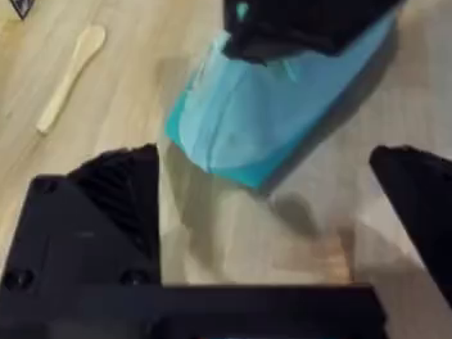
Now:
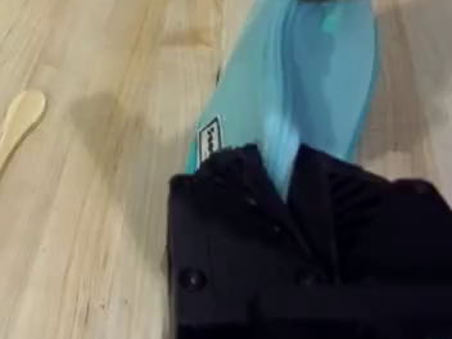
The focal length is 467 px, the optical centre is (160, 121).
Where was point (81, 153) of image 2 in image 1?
[132, 72]
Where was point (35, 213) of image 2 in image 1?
[96, 116]
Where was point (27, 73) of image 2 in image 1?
[92, 14]
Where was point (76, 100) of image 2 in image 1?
[129, 33]
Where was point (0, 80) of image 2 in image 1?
[72, 19]
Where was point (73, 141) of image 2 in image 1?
[126, 64]
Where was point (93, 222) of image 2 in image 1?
[139, 121]
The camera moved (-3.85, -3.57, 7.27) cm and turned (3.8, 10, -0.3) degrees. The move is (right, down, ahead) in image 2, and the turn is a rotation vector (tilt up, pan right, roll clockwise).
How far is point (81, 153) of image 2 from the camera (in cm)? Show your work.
Same point in image 1: (132, 72)
Lens distortion: small
Corrected for the turn = (132, 72) rotated by (-3.8, -10, 0.3) degrees = (49, 102)
Shift in y = 102 - 153 = -51 px
Pixels from centre = 102 - 121 = -19 px
Depth = (focal length × move down - pixels from centre × move ahead) / shift = (467 × (-3.57) - (-19) × 7.27) / (-51) = (-1667.19 - (-138.13)) / (-51) = -1529.06 / (-51) = 30.0 cm
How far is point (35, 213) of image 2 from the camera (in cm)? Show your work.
Same point in image 1: (96, 116)
Lens distortion: small
Corrected for the turn = (96, 116) rotated by (-3.8, -10, 0.3) degrees = (10, 147)
Shift in y = 147 - 213 = -66 px
Pixels from centre = 147 - 121 = 26 px
Depth = (focal length × move down - pixels from centre × move ahead) / shift = (467 × (-3.57) - 26 × 7.27) / (-66) = (-1667.19 - 189.02) / (-66) = -1856.21 / (-66) = 28.1 cm
